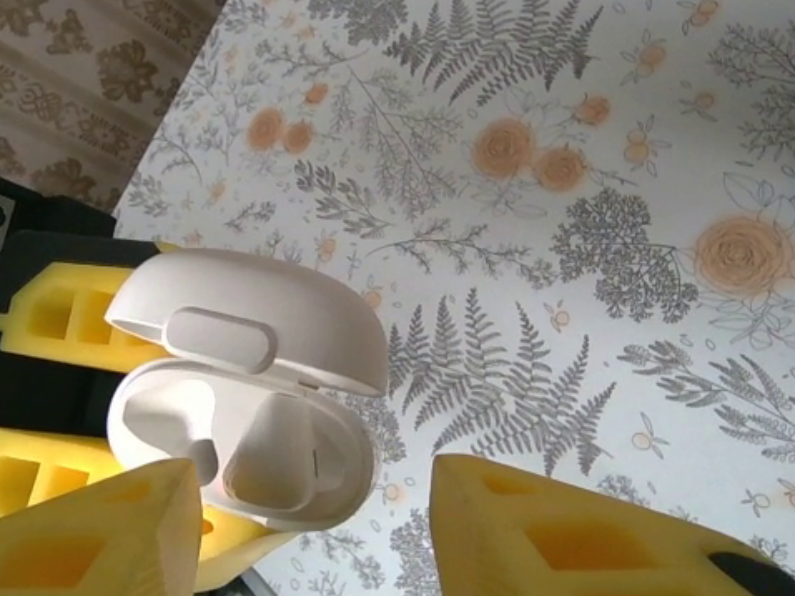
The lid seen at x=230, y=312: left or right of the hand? left
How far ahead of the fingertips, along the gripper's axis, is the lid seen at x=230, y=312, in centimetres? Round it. 1cm along the approach axis.
